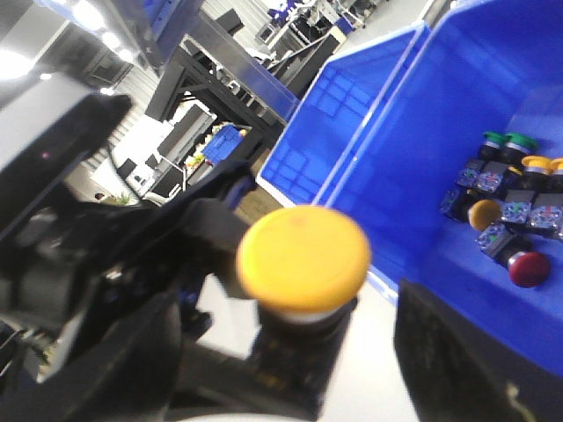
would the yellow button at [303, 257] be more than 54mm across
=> No.
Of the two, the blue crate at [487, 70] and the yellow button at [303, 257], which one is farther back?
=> The blue crate.
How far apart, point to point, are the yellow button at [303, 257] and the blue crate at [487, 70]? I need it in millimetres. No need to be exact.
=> 543mm.
